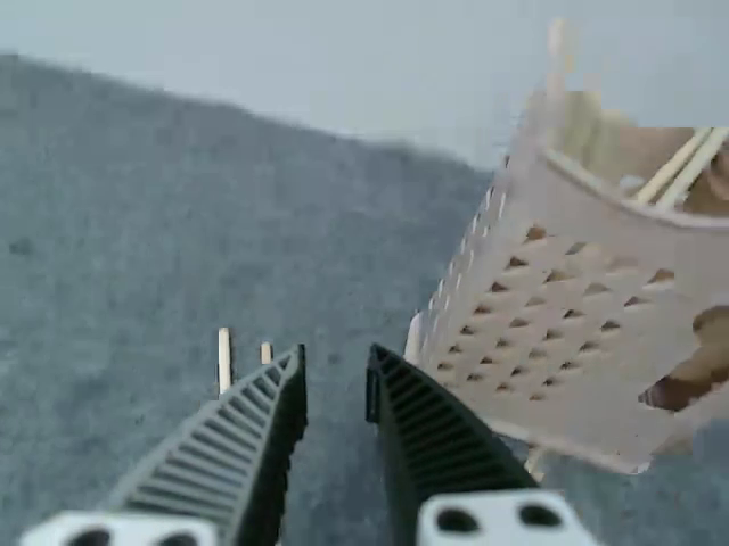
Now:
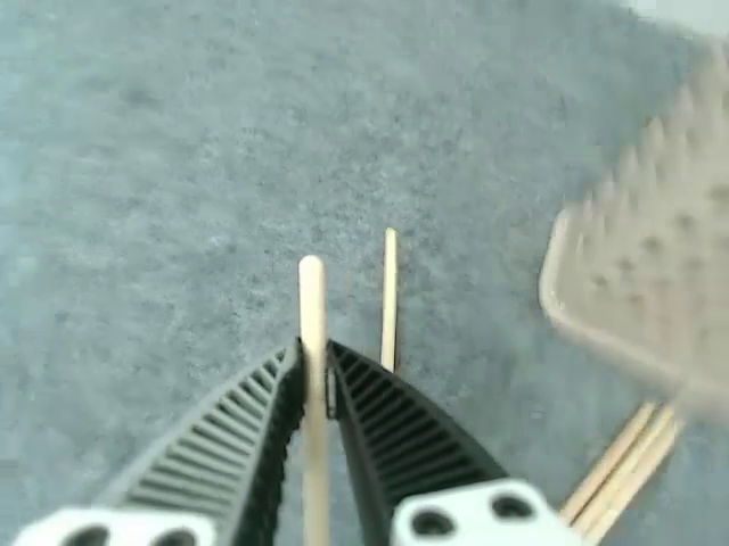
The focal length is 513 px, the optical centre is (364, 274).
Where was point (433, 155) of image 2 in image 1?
[300, 279]
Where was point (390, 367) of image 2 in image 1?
hidden
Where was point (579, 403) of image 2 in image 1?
hidden
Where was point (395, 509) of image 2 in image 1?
on the gripper
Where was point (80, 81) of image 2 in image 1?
out of view
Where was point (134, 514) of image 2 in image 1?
on the gripper
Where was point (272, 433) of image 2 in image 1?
on the gripper
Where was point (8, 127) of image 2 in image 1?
out of view
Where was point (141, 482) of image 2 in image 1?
on the gripper
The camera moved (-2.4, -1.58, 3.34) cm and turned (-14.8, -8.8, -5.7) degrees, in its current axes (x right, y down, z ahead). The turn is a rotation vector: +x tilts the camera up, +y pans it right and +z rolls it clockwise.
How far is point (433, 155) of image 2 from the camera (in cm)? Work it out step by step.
In image 1: (300, 279)
Lens distortion: small
With the camera's turn undone = (300, 279) rotated by (14.8, 8.8, 5.7) degrees = (385, 142)
Parallax in x = 385 - 433 = -48 px
Pixels from centre = 385 - 364 = 21 px
Depth = (focal length × move right - pixels from centre × move ahead) / parallax = (513 × (-2.4) - 21 × 3.34) / (-48) = (-1231.2 - 70.14) / (-48) = -1301.34 / (-48) = 27.1 cm
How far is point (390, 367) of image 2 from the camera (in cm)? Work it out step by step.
In image 1: hidden, so can't triangulate
Depth ≈ 22.3 cm
